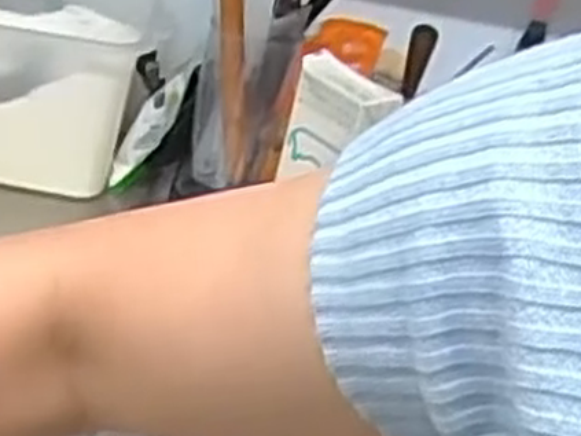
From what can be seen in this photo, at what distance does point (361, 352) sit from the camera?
0.289 m

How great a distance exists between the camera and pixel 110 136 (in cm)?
118.2

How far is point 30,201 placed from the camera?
118.9 cm

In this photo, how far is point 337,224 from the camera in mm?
294

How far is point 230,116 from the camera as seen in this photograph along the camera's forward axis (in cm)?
121.3

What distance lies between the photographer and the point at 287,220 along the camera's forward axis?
1.026 ft

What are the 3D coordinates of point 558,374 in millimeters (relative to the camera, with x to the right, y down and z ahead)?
(52, 31, 241)

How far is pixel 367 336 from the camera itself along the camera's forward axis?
0.286 m

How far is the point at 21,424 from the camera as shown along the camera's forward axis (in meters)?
0.396

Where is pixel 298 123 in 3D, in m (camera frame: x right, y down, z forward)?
(0.007, -0.100, 1.171)

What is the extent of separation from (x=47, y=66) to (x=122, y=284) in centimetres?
78.1

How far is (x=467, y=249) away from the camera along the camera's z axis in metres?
0.257

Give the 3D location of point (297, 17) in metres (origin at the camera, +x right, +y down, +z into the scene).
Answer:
(0.007, -0.211, 1.158)
